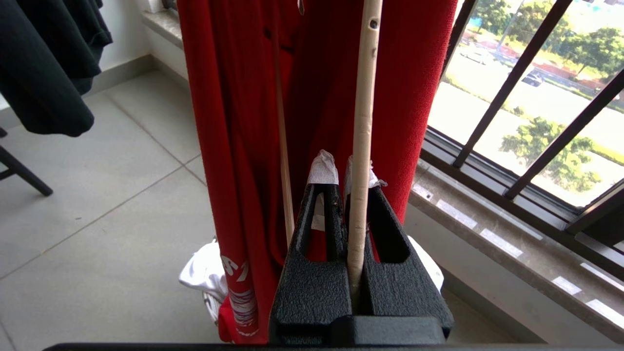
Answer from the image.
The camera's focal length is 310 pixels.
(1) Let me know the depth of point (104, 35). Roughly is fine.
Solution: 588 millimetres
